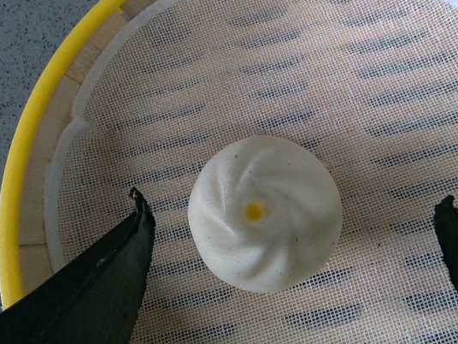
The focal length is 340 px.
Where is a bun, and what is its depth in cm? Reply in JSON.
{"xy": [266, 225], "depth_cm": 10.9}
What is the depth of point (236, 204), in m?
0.11
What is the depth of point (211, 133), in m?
0.16
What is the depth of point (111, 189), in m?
0.15
